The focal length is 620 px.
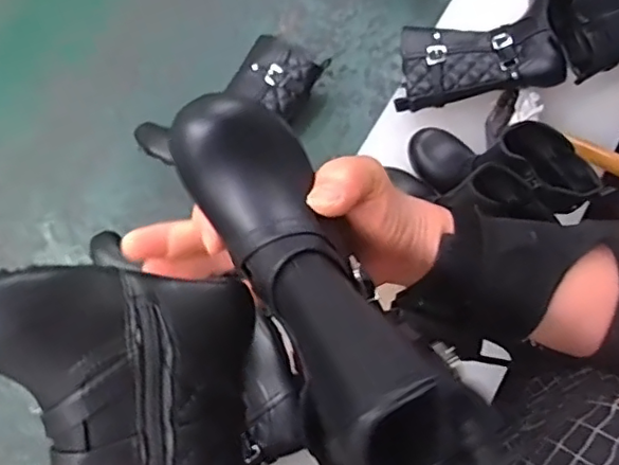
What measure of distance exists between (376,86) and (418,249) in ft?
1.369

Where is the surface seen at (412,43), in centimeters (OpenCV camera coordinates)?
(11.1, -20.4, 65.0)

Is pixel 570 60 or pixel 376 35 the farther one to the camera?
pixel 376 35

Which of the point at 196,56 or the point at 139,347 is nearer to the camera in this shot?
the point at 139,347

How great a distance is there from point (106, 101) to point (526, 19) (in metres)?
0.498

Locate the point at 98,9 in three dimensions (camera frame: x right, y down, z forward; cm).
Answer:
(-26.0, -27.9, 78.2)

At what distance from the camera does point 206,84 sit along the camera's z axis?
0.754 meters

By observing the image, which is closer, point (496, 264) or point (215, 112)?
point (215, 112)

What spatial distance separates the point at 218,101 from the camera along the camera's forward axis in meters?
0.309

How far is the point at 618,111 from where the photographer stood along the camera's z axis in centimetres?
67.1

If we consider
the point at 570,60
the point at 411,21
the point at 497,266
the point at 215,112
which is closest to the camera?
the point at 215,112

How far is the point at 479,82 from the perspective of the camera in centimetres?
62.6

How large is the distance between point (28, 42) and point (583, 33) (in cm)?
64.6

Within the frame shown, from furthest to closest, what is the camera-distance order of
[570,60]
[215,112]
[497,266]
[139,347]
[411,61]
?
[411,61]
[570,60]
[497,266]
[215,112]
[139,347]

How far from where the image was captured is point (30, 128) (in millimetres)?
764

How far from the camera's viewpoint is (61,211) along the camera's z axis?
0.742m

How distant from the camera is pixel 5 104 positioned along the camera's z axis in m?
0.770

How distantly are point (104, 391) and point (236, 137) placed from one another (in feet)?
0.411

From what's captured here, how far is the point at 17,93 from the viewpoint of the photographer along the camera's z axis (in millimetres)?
772

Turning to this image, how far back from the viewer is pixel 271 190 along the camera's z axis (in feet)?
1.024

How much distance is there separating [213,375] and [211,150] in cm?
10.4

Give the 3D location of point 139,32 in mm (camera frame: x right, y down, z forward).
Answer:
(-209, -249, 775)

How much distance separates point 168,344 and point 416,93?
45.5 cm
